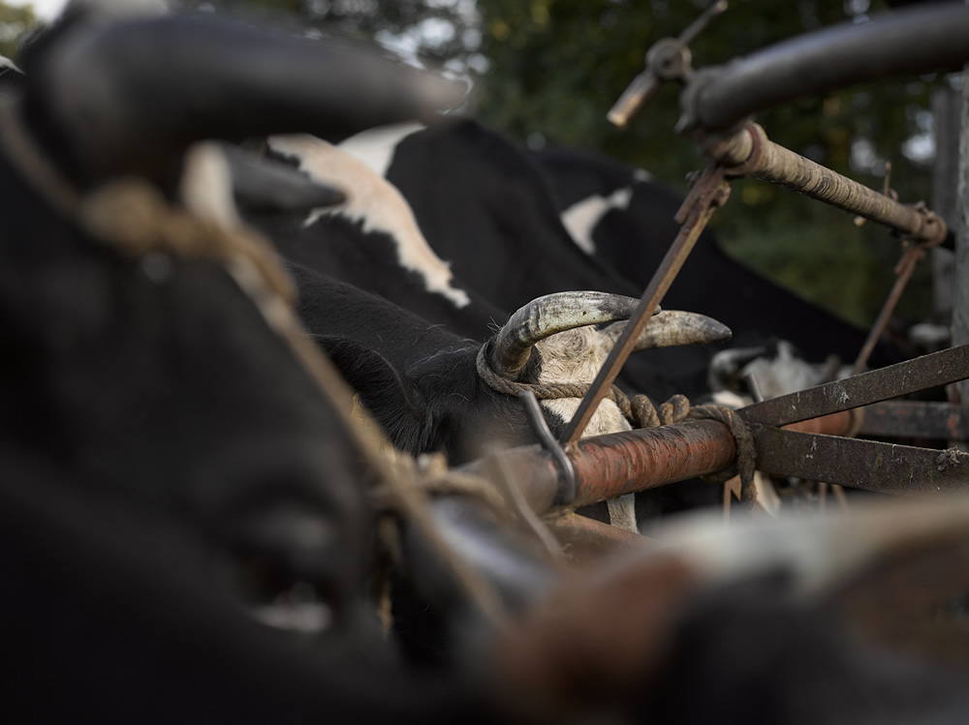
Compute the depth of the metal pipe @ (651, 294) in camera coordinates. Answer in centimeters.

173.5

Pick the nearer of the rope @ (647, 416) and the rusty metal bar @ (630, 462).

rusty metal bar

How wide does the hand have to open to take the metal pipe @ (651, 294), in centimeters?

2.5

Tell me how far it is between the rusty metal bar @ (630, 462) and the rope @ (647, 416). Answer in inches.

13.4

